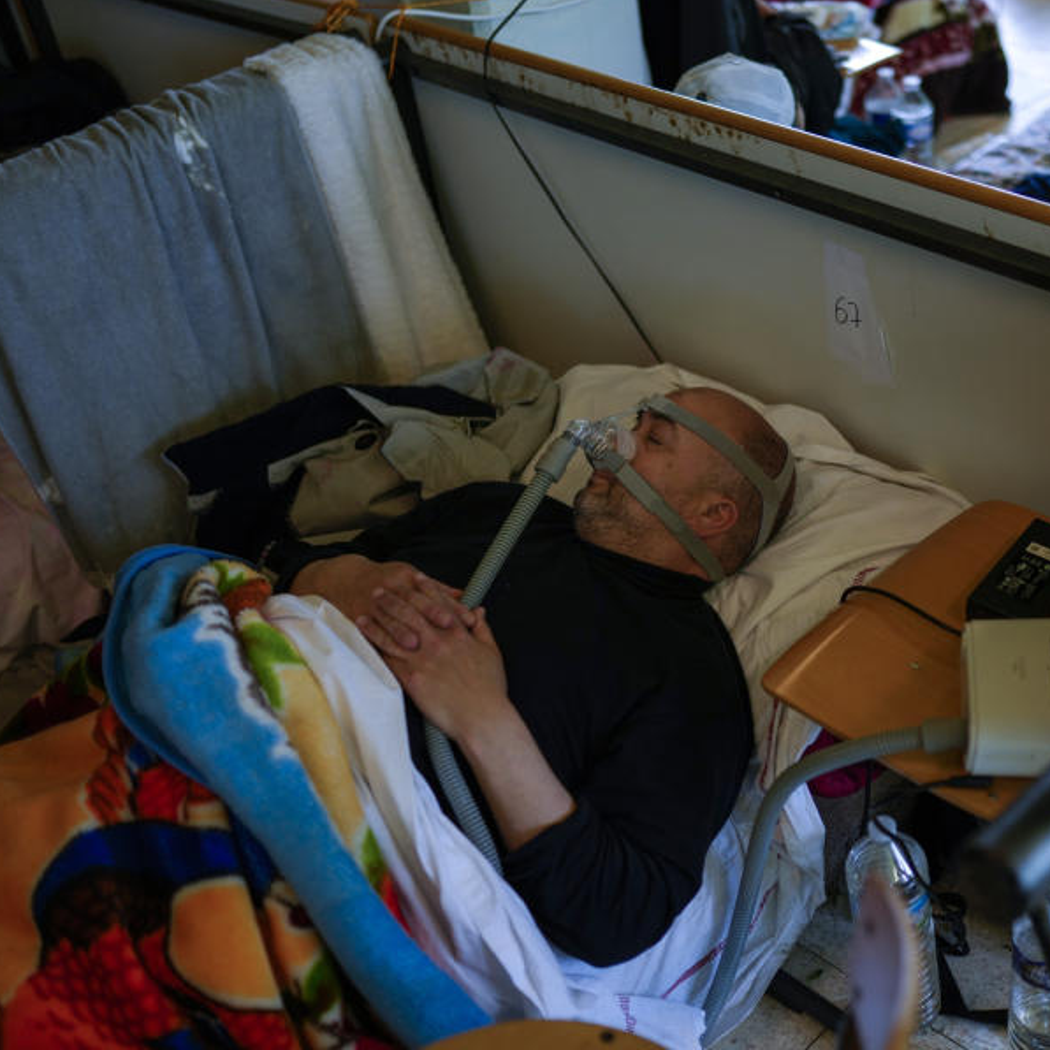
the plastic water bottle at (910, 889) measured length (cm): 22
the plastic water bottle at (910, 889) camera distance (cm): 209
